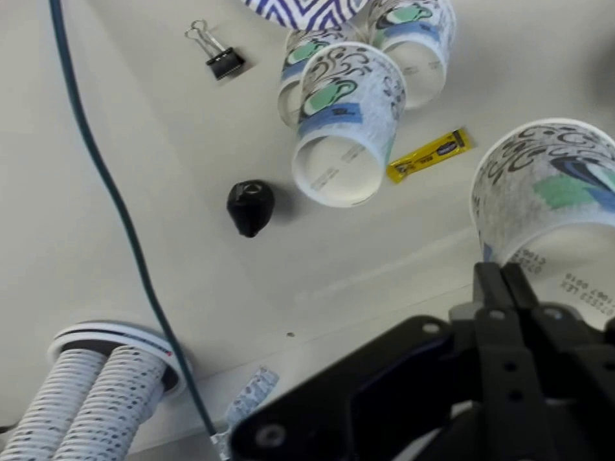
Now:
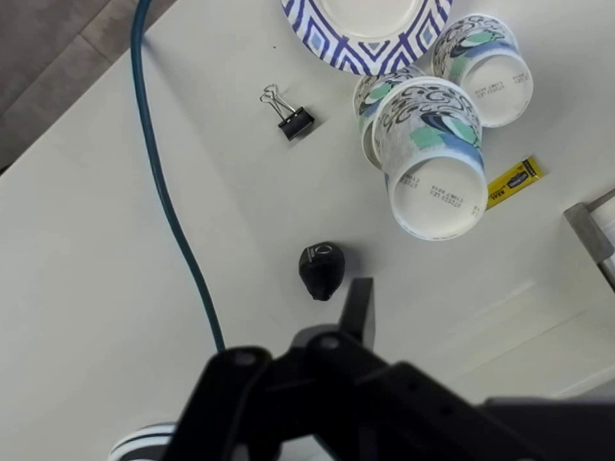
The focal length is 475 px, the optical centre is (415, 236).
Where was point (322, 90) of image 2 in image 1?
[252, 33]
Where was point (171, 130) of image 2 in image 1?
[96, 51]
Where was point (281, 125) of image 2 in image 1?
[209, 62]
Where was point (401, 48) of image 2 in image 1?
[331, 6]
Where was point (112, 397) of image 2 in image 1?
[49, 293]
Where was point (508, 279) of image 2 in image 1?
[431, 237]
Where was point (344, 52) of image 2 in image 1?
[272, 1]
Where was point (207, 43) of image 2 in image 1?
out of view
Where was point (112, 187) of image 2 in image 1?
[36, 99]
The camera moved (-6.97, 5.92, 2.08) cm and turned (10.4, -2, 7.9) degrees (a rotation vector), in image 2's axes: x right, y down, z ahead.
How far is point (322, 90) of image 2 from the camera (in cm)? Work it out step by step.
Same point in image 1: (252, 33)
Lens distortion: small
With the camera's turn undone = (252, 33) rotated by (-10.4, 2, -7.9) degrees = (260, 151)
Disparity in x = 260 - 322 = -62 px
Pixels from centre = 260 - 415 = -155 px
Depth = (focal length × move right - pixels from centre × move ahead) / disparity = (475 × (-6.97) - (-155) × 2.08) / (-62) = (-3310.75 - (-322.4)) / (-62) = -2988.35 / (-62) = 48.2 cm
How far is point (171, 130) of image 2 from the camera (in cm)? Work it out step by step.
Same point in image 1: (96, 51)
Lens distortion: small
With the camera's turn undone = (96, 51) rotated by (-10.4, 2, -7.9) degrees = (117, 188)
Disparity in y = 188 - 130 = 58 px
Pixels from centre = 188 - 236 = -48 px
Depth = (focal length × move down - pixels from centre × move ahead) / disparity = (475 × 5.92 - (-48) × 2.08) / 58 = (2812 - (-99.84)) / 58 = 2911.84 / 58 = 50.2 cm
